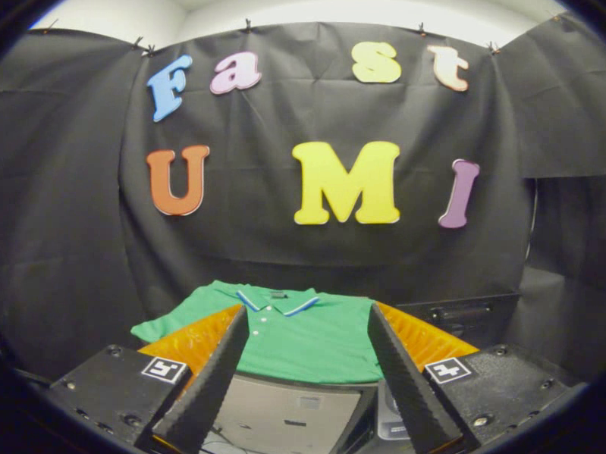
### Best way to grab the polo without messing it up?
Pinch the fabric gently, avoid the buttons

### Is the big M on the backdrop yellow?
Yes, it's yellow

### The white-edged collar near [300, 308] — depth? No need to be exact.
430 millimetres

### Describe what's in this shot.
A two-finger gripper faces a green polo shirt laid out in front of a black cloth backdrop with colourful letters on it.

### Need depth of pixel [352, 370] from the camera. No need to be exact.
258 millimetres

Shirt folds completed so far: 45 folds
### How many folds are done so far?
45 folds

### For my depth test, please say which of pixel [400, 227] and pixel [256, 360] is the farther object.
Pixel [400, 227]

